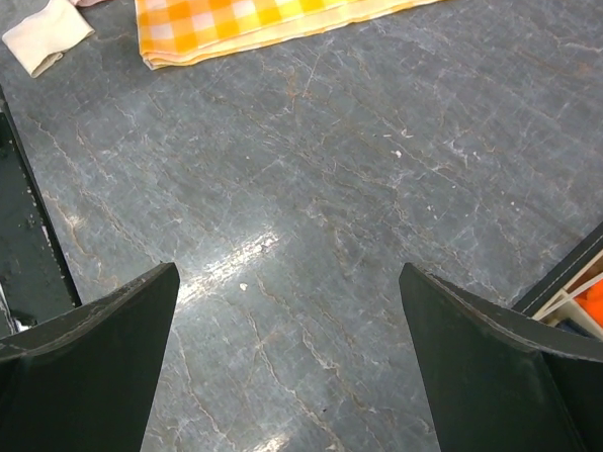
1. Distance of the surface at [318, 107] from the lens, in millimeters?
428 millimeters
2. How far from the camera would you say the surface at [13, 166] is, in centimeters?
44.4 centimeters
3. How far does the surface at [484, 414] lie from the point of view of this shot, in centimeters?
8.9 centimeters
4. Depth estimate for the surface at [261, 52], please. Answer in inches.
18.0 inches
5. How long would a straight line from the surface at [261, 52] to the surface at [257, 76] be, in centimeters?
3.4 centimeters
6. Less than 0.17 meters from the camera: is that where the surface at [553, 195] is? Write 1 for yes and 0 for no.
0
